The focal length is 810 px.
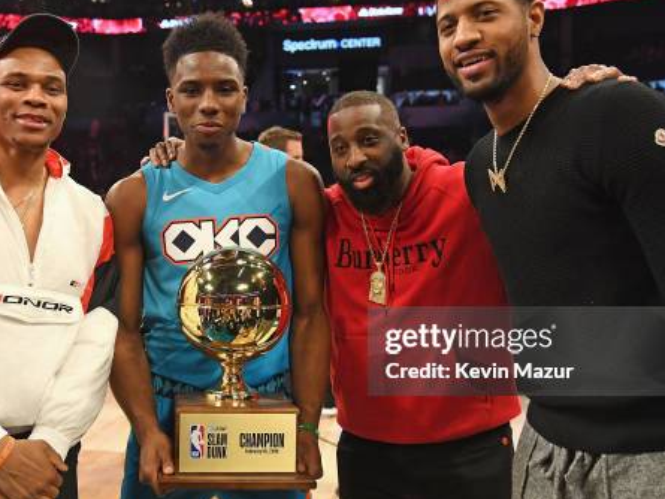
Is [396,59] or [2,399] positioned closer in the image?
[2,399]

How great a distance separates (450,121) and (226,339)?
51.8 feet

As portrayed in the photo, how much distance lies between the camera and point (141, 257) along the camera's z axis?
2.02m

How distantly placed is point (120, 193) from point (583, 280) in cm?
117

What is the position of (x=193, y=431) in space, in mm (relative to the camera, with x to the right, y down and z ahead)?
(-289, 378, 1673)

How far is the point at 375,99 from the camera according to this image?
80.2 inches

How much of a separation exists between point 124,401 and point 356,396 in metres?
0.56

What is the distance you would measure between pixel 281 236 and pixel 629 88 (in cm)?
96

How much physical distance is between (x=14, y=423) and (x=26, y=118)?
63 centimetres

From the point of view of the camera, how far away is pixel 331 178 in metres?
15.6

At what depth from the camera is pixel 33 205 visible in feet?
5.65

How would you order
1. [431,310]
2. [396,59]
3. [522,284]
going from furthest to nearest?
[396,59] → [431,310] → [522,284]

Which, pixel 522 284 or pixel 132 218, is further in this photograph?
pixel 132 218

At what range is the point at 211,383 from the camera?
6.75 feet

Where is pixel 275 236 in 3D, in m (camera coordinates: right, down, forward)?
(-0.14, -0.03, 2.03)

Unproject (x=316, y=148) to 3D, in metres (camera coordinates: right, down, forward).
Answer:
(-0.34, -2.09, 16.82)

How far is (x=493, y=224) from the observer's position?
1570mm

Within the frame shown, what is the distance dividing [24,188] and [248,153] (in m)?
0.61

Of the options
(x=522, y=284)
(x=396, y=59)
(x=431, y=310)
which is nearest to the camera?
(x=522, y=284)

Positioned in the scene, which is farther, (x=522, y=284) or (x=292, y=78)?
(x=292, y=78)

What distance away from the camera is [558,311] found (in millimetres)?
1447

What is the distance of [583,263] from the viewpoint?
4.56ft

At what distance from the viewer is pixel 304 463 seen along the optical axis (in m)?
1.75
